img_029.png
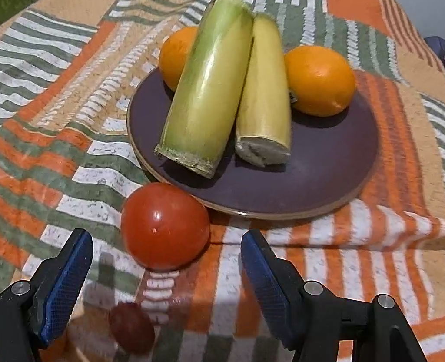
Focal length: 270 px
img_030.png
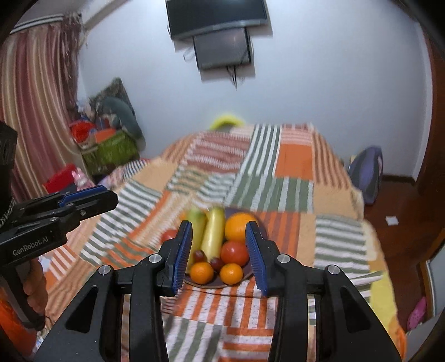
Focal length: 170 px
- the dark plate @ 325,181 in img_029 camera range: 161 mm
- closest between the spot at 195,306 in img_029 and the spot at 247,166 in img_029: the spot at 195,306 in img_029
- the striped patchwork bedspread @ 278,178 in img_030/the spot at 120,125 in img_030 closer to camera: the striped patchwork bedspread @ 278,178 in img_030
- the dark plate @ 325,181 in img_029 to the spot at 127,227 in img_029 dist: 119 mm
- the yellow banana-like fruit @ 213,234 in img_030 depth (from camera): 287 mm
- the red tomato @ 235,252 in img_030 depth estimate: 259 mm
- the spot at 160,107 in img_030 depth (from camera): 1382 mm
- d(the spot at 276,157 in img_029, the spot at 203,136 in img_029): 49 mm
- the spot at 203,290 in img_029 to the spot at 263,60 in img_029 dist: 143 mm
